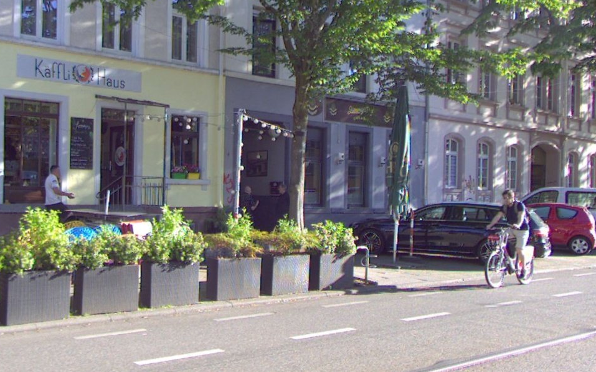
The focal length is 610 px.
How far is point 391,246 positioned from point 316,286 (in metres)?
8.03

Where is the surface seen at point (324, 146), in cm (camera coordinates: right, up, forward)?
(79, 123, 2039)

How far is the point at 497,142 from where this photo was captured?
91.8 ft

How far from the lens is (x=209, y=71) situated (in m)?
17.1

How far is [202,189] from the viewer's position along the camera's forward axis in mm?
16989

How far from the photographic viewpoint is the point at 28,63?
43.8 feet

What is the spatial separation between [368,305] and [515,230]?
202 inches

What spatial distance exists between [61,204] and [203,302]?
632 cm

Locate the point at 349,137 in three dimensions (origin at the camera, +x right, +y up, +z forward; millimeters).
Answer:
(1638, 1585, 21517)

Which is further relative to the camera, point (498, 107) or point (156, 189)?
point (498, 107)

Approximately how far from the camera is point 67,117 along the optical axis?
555 inches

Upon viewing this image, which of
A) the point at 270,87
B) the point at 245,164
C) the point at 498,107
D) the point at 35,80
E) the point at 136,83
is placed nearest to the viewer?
the point at 35,80

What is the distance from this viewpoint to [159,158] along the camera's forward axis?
14659mm

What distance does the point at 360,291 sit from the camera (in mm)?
10358

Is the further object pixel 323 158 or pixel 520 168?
pixel 520 168

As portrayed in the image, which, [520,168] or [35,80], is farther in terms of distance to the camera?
[520,168]

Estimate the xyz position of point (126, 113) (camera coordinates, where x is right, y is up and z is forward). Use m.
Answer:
(-3.99, 1.63, 13.89)

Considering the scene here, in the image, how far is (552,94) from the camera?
103 ft

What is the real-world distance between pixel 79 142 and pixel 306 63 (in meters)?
5.88

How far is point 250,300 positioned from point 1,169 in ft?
29.4

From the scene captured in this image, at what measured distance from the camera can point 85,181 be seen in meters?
14.4

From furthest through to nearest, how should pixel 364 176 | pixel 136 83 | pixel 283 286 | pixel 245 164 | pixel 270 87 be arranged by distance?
pixel 364 176
pixel 245 164
pixel 270 87
pixel 136 83
pixel 283 286

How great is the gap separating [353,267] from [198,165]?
232 inches
